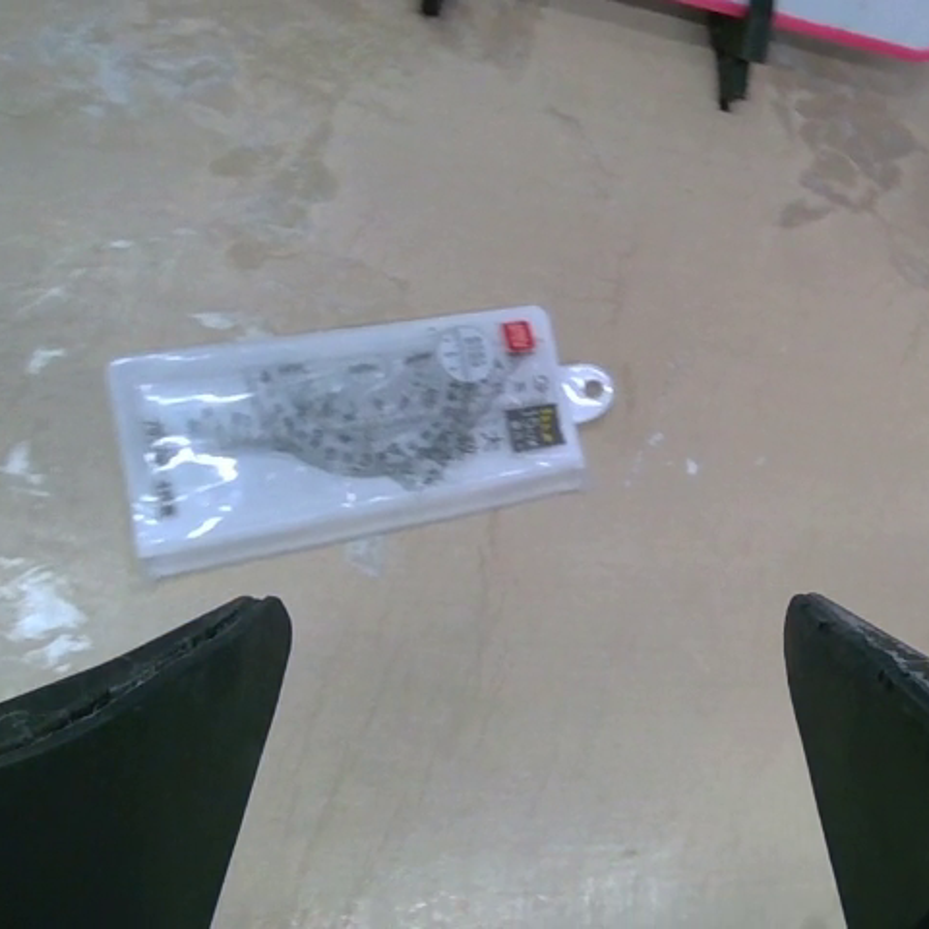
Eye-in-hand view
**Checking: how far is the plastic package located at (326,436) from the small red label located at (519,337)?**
0.091 m

